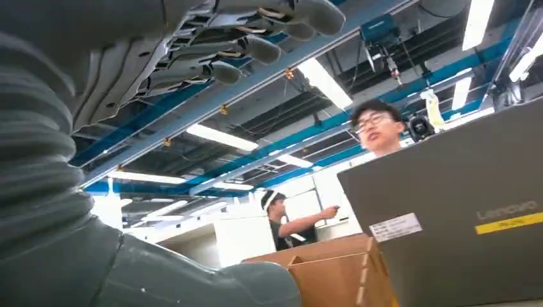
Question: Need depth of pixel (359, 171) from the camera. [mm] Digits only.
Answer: 398

